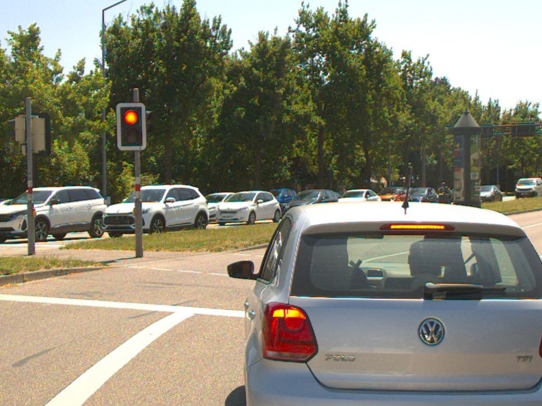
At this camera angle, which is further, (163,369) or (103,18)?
(103,18)

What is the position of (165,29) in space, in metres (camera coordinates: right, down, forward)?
(-5.19, -8.09, 44.25)

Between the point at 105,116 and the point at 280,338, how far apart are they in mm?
41177

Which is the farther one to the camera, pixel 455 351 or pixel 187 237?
pixel 187 237

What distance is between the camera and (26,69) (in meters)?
37.2

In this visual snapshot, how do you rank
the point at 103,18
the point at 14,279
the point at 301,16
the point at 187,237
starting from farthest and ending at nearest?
the point at 301,16 → the point at 103,18 → the point at 187,237 → the point at 14,279

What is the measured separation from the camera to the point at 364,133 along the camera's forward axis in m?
59.6

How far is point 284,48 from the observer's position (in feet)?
182

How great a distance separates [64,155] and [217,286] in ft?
108

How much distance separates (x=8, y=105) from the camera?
3573 cm

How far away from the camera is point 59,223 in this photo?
1114 inches

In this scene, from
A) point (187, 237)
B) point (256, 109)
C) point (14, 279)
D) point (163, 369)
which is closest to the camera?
point (163, 369)

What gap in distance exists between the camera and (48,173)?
46716mm

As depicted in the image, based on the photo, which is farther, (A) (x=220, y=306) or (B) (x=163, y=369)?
(A) (x=220, y=306)

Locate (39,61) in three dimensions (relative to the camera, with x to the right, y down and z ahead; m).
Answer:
(-9.47, -5.50, 36.88)

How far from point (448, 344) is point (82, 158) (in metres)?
45.3

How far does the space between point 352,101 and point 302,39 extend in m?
5.30

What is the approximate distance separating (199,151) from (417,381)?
173 feet

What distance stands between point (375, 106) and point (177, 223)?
107 ft

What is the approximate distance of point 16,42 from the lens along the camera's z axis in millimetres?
37350

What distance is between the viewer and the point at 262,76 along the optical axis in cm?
5325

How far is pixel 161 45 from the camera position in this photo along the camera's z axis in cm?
4475

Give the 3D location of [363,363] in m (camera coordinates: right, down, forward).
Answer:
(0.41, 0.67, 4.00)
